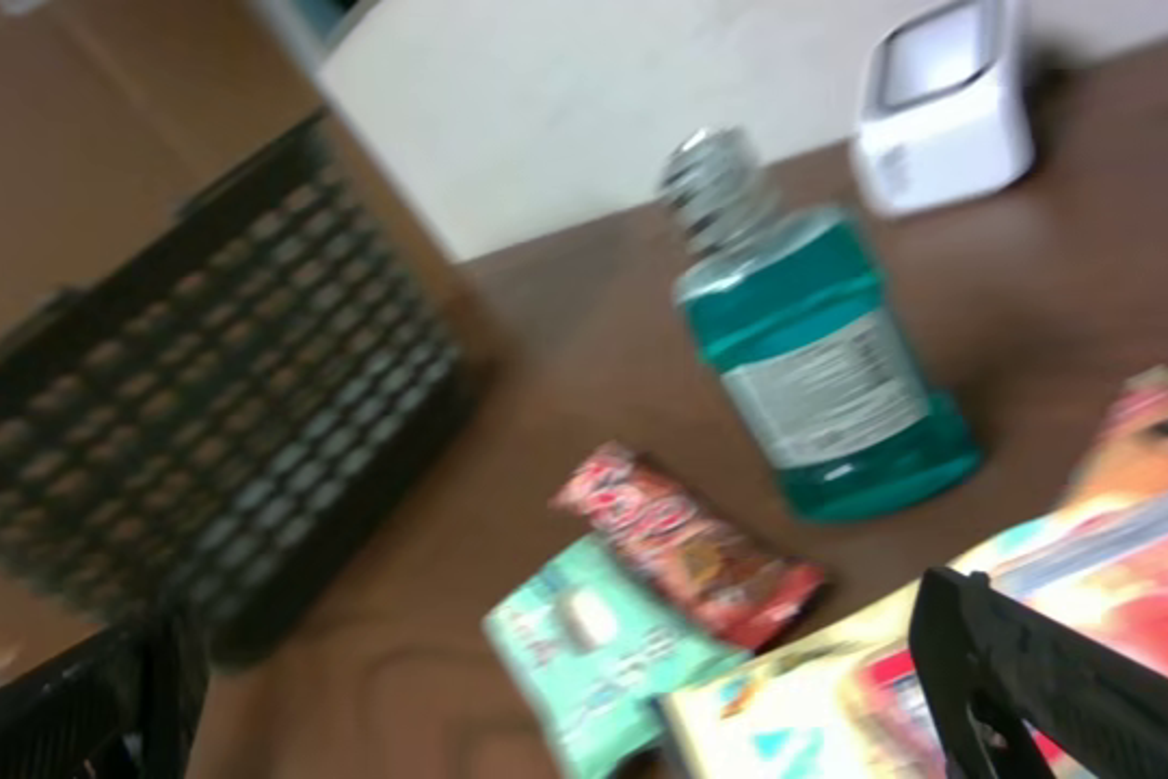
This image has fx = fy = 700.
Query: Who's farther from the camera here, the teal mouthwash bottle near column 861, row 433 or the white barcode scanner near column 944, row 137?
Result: The white barcode scanner
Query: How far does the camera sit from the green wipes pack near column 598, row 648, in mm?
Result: Around 289 millimeters
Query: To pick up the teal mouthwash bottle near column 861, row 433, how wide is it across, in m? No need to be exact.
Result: Around 0.07 meters
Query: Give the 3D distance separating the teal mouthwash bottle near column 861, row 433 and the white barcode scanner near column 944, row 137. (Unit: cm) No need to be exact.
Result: Around 25 centimeters
